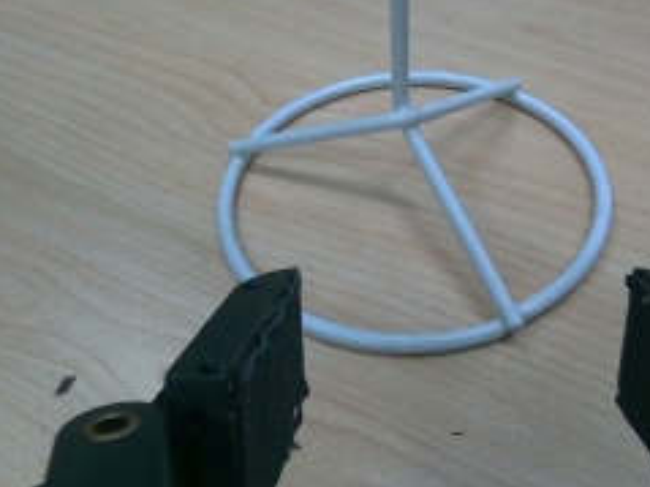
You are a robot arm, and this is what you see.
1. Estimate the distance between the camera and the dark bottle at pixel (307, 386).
no dark bottle in this image
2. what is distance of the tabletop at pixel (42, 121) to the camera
26.7 cm
